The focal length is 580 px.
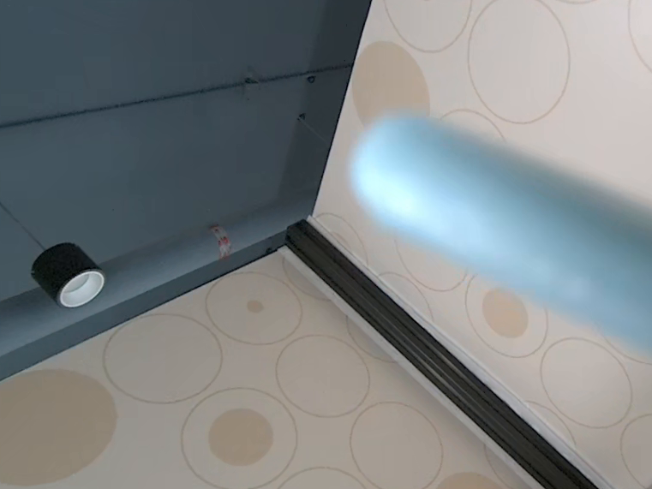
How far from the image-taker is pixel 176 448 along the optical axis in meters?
0.58

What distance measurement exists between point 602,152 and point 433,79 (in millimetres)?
175

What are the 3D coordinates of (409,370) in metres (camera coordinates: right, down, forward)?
(0.103, 0.145, 0.700)

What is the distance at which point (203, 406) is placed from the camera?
0.62m

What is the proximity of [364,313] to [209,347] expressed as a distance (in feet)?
0.57

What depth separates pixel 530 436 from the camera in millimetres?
613

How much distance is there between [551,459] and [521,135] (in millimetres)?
346

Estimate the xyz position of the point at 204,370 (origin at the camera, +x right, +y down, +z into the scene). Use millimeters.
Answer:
(-117, 125, 653)

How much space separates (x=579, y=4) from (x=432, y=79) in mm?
155

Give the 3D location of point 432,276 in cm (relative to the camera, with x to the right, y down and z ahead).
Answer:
(11.8, 3.3, 62.9)

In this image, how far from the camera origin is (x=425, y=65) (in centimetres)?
54.4

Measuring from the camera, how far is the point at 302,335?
0.71 metres

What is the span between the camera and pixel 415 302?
66.0 cm

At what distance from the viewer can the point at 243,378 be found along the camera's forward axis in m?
0.66

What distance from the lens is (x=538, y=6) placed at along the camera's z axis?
1.476ft

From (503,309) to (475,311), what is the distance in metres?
0.04

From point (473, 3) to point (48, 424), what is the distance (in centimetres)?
50.5

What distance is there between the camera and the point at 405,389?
686mm
